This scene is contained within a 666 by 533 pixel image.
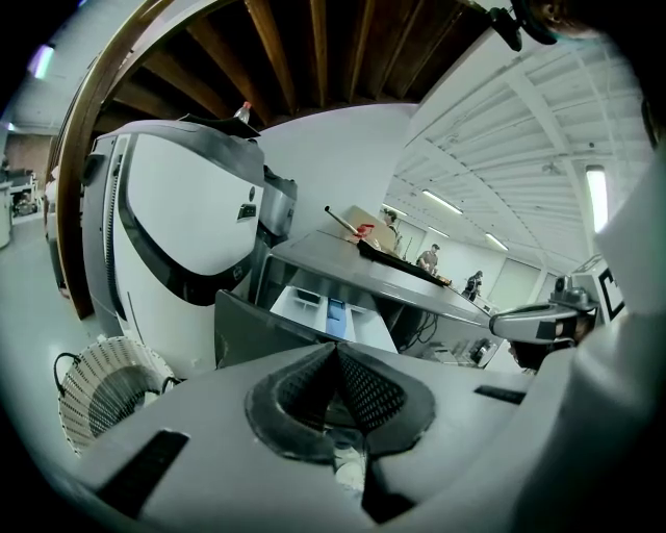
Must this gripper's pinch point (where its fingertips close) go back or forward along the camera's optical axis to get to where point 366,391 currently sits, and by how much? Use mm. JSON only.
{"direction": "back", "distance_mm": 45}

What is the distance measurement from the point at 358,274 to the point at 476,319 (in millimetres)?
262

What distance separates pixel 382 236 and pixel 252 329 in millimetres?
1561

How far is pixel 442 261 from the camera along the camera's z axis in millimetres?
5000

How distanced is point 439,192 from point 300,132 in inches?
130.91

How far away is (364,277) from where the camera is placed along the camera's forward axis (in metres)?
0.247

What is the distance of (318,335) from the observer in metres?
0.115

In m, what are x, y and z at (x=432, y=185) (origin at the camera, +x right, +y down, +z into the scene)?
(2.180, -1.787, 2.923)

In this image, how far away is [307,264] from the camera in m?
0.209

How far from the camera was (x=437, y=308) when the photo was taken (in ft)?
0.716

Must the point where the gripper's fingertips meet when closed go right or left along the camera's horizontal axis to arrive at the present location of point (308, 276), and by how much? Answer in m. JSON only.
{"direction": "left", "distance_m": 0.042}

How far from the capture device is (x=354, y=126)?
1226mm

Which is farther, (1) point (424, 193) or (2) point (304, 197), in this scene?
(1) point (424, 193)

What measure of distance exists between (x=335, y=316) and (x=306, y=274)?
2.79 inches

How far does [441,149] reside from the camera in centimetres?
174.7

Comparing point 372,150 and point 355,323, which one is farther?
point 372,150

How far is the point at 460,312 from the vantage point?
0.800ft

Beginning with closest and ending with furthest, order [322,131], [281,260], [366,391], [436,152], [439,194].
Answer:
[366,391] → [281,260] → [322,131] → [436,152] → [439,194]

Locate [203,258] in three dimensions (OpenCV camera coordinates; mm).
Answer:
(-347, -20, 348)

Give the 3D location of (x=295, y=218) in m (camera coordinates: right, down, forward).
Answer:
(-0.393, -0.490, 1.528)

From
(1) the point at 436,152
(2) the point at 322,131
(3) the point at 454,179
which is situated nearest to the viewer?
(2) the point at 322,131

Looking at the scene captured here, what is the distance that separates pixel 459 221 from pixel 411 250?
1859 mm

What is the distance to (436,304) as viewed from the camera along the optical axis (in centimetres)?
24.0

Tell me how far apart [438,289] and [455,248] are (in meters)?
6.003

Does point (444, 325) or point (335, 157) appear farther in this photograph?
point (335, 157)

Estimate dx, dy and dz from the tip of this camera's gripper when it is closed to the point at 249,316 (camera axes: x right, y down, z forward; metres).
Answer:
(-0.076, -0.013, 0.004)

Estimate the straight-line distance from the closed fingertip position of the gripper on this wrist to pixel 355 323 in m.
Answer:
0.109
